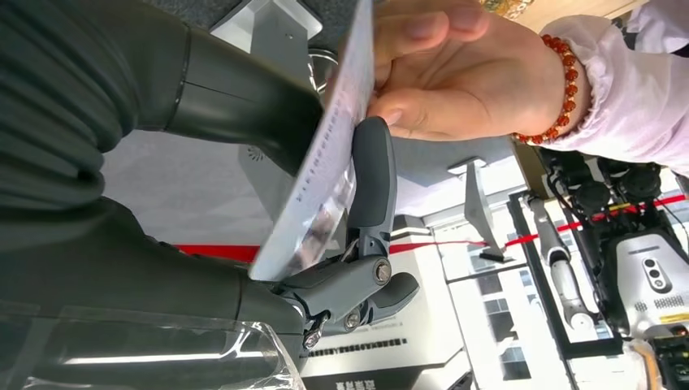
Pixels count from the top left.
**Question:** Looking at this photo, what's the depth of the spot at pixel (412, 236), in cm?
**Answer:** The spot at pixel (412, 236) has a depth from the camera of 562.2 cm.

